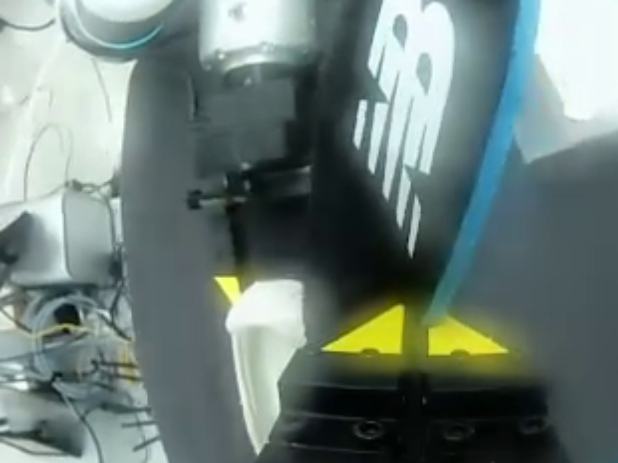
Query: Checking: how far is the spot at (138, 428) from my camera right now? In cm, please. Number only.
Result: 103.3
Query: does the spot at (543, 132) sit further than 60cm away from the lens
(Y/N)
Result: N
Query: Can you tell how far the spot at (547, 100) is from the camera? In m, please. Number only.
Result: 0.255
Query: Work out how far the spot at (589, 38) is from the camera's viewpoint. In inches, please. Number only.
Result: 9.2
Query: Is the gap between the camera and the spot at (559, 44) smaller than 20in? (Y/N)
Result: Y
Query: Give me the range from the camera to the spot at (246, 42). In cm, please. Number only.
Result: 27.8
